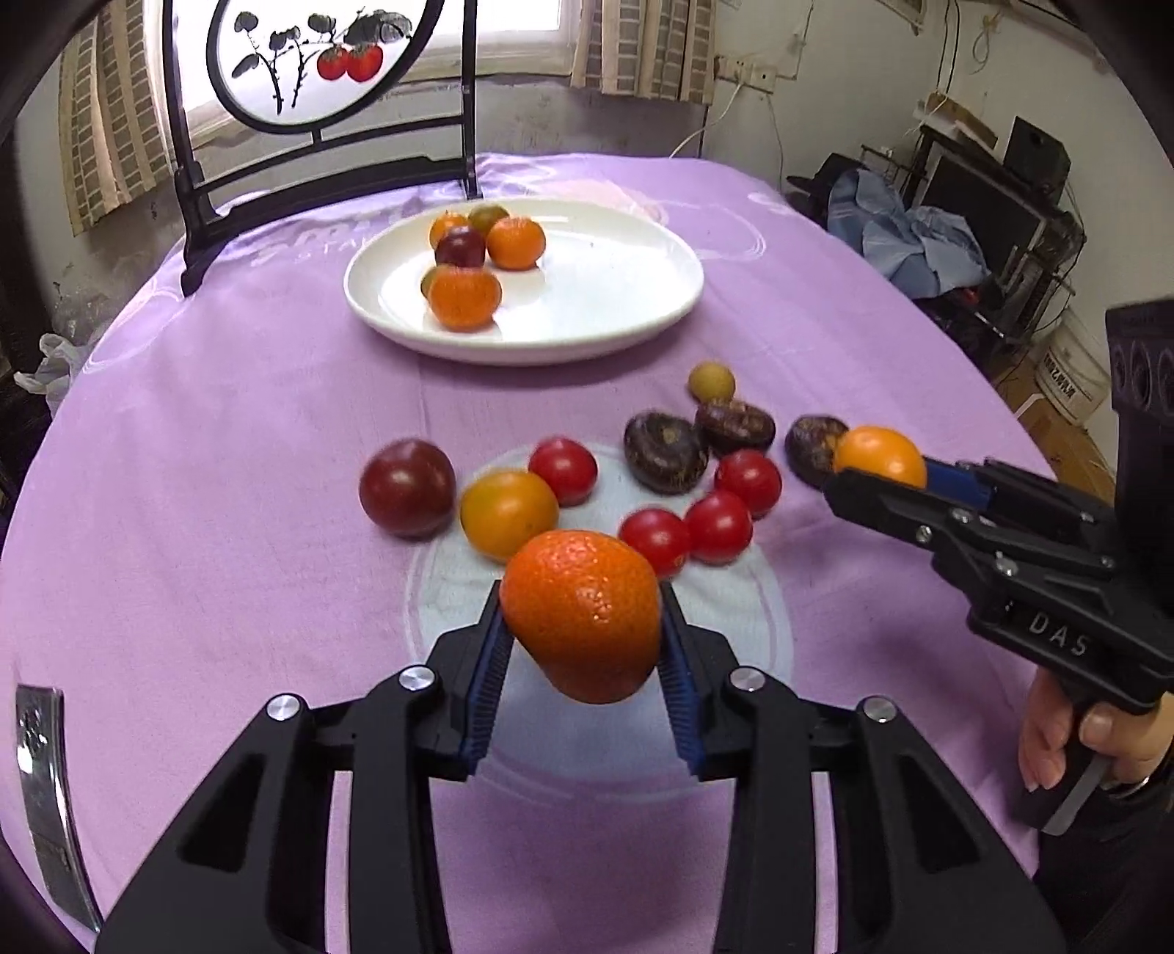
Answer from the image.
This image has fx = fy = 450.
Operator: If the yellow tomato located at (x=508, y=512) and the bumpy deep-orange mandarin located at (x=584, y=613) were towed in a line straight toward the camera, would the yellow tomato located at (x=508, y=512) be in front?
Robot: no
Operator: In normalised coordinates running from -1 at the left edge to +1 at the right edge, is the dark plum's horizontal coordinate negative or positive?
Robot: negative
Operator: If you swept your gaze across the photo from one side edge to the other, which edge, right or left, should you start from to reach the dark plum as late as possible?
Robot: right
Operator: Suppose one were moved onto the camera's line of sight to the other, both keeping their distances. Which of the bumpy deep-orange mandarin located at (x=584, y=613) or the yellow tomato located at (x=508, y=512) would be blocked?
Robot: the yellow tomato
